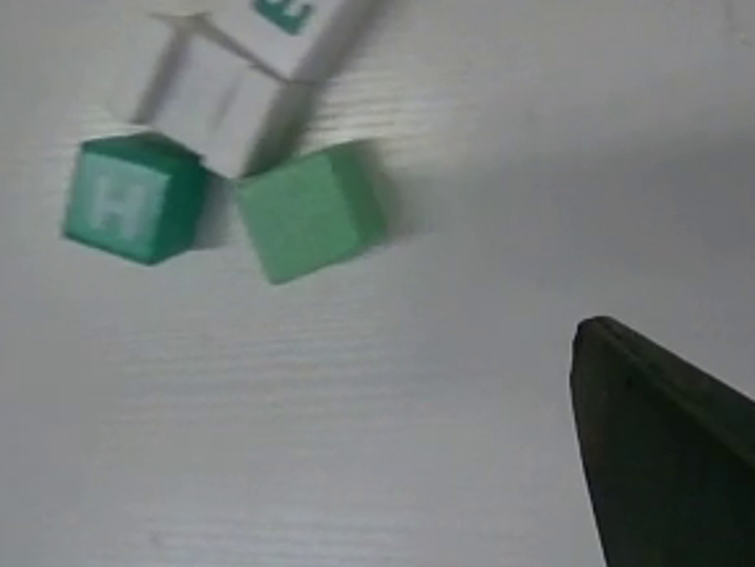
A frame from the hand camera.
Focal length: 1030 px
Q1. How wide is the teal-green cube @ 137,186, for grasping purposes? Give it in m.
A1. The teal-green cube @ 137,186: about 0.039 m.

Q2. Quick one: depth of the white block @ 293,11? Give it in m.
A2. Its depth is about 0.269 m.

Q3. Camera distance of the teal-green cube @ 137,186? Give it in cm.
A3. Looks like 28.5 cm.

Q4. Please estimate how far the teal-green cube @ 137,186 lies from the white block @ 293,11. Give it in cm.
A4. The distance is about 6.5 cm.

